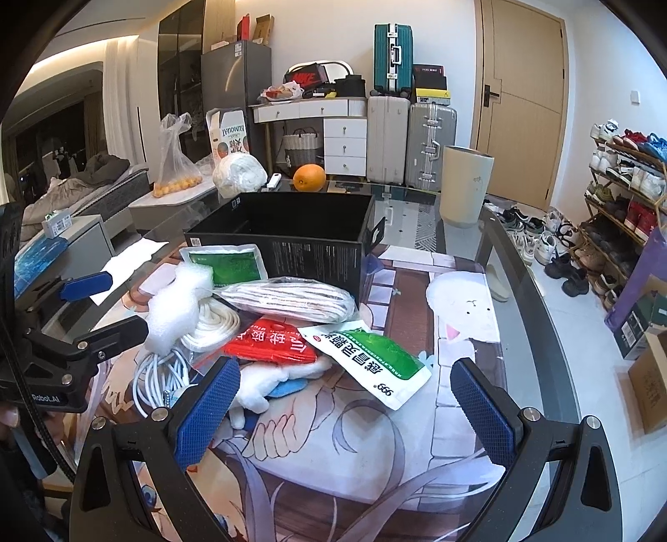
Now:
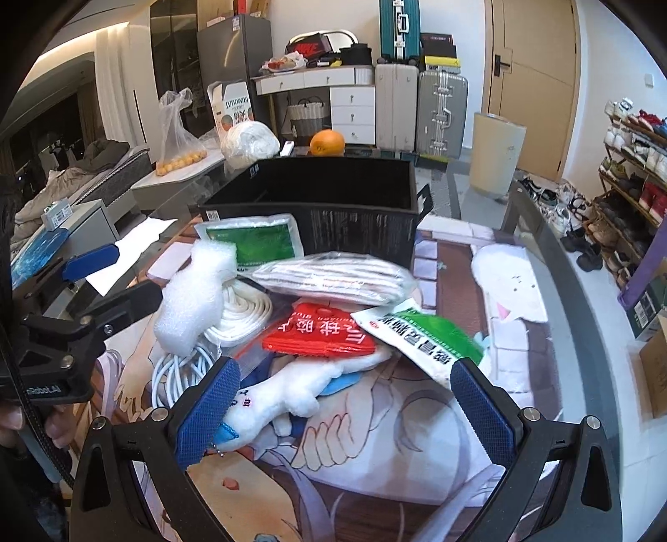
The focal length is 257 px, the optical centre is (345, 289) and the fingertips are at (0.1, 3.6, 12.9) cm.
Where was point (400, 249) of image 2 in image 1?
[348, 276]
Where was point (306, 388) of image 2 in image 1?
[256, 388]
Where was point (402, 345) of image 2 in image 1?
[339, 356]
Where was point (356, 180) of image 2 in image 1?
[324, 214]
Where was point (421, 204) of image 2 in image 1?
[374, 236]
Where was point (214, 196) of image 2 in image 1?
[198, 225]
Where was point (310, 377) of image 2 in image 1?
[260, 379]
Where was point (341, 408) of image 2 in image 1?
[288, 409]
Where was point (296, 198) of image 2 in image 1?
[265, 230]
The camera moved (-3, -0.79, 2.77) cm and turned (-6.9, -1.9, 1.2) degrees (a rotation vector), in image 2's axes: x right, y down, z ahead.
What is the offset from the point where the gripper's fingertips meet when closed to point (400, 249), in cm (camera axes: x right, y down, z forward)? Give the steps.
Match in image 1: (348, 276)
Lens distortion: small
Corrected for the turn = (348, 276) rotated by (6.9, 1.9, -1.2) degrees = (356, 244)
Parallax in x = 356 - 400 = -44 px
Pixels from centre = 356 - 345 = 11 px
Depth = (focal length * move right - pixels from centre * move ahead) / parallax = (257 * (-3) - 11 * 2.77) / (-44) = (-771 - 30.47) / (-44) = -801.47 / (-44) = 18.2 cm
Right of the camera = (x - centre x) * depth / focal length = (400 - 345) * 18.2 / 257 = 3.9 cm
Down from the camera = (y - centre y) * depth / focal length = (249 - 289) * 18.2 / 257 = -2.8 cm
Offset = (right, down, depth) - fingertips = (3.9, -2.8, 18.2) - (0.1, 3.6, 12.9) = (3.8, -6.4, 5.3) cm
Between the fingers? no
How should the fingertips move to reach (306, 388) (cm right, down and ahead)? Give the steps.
Match in image 1: (256, 388)
Lens distortion: too large to triangulate
Depth ~ 12.7 cm
Right of the camera ~ -2.1 cm
Down from the camera ~ 5.2 cm
Offset = (right, down, depth) - fingertips = (-2.1, 5.2, 12.7) - (0.1, 3.6, 12.9) = (-2.2, 1.6, -0.2) cm
Between the fingers? maybe
